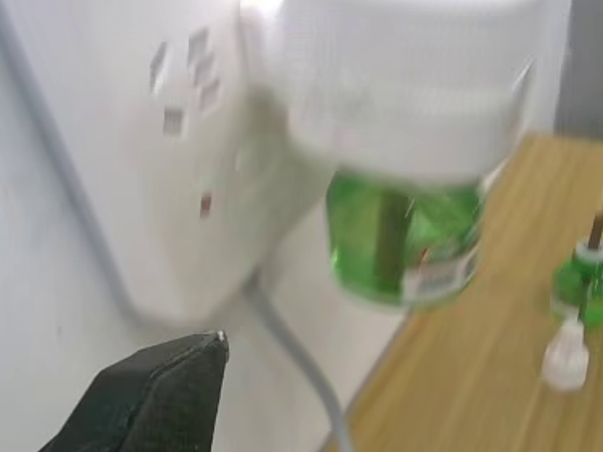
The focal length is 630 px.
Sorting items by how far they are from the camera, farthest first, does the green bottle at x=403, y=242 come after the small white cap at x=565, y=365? yes
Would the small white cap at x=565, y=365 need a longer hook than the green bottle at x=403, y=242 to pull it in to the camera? yes
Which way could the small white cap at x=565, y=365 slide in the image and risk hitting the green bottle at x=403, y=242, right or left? left
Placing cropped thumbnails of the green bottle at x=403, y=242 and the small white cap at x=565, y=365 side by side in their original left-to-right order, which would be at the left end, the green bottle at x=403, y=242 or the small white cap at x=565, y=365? the green bottle
